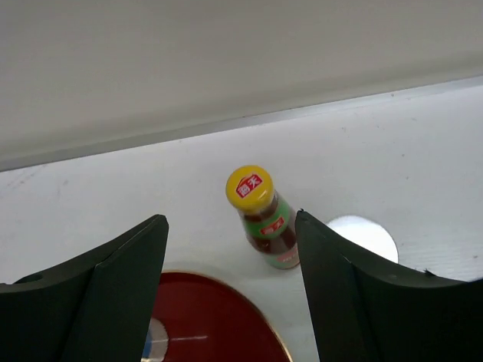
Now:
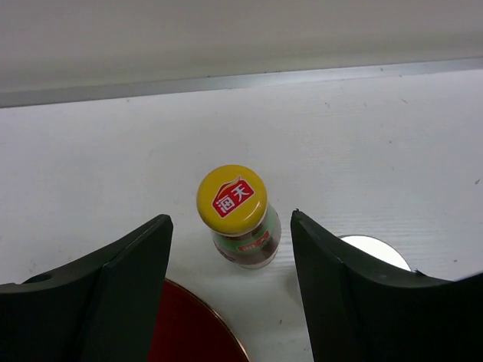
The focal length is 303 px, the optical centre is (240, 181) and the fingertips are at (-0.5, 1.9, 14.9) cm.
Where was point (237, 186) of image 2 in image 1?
[252, 178]
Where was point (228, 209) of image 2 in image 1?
[246, 193]
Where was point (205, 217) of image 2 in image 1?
[231, 200]
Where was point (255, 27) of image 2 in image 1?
[275, 74]
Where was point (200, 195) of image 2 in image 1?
[227, 186]
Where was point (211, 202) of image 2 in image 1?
[234, 189]
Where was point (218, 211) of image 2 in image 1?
[239, 195]
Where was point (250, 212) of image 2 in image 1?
[260, 194]
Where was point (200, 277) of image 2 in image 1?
[243, 278]
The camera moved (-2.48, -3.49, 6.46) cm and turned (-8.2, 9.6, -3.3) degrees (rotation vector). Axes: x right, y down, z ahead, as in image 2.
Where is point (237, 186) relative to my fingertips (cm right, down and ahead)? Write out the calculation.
Same point in image 1: (252, 178)
Lens distortion: small
With the camera's turn undone = (252, 178) rotated by (8.2, -9.6, 3.3) degrees = (202, 133)
Disparity in y = 133 − 186 = -53 px
Pixels from centre = 133 − 181 = -48 px
Depth = (focal length × move down − pixels from centre × move ahead) ÷ disparity = (303 × (-3.49) − (-48) × 6.46) ÷ (-53) = (-1057.47 − (-310.08)) ÷ (-53) = -747.39 ÷ (-53) = 14.1 cm
Right of the camera = (x − centre x) × depth ÷ focal length = (237 − 240) × 14.1 ÷ 303 = -0.1 cm
Down from the camera = (y − centre y) × depth ÷ focal length = (186 − 181) × 14.1 ÷ 303 = 0.2 cm
Offset = (right, down, depth) − fingertips = (-0.1, 0.2, 14.1) − (-0.5, 1.9, 14.9) = (0.4, -1.7, -0.8) cm
Would the fingertips close on that exact spot? maybe
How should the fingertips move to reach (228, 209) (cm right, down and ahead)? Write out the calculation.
Same point in image 1: (246, 193)
Lens distortion: small
With the camera's turn undone = (246, 193) rotated by (8.2, -9.6, 3.3) degrees = (195, 148)
Disparity in y = 148 − 209 = -61 px
Pixels from centre = 148 − 181 = -33 px
Depth = (focal length × move down − pixels from centre × move ahead) ÷ disparity = (303 × (-3.49) − (-33) × 6.46) ÷ (-61) = (-1057.47 − (-213.18)) ÷ (-61) = -844.29 ÷ (-61) = 13.8 cm
Right of the camera = (x − centre x) × depth ÷ focal length = (228 − 240) × 13.8 ÷ 303 = -0.5 cm
Down from the camera = (y − centre y) × depth ÷ focal length = (209 − 181) × 13.8 ÷ 303 = 1.3 cm
Offset = (right, down, depth) − fingertips = (-0.5, 1.3, 13.8) − (-0.5, 1.9, 14.9) = (0.0, -0.6, -1.1) cm
Would the fingertips close on that exact spot? maybe
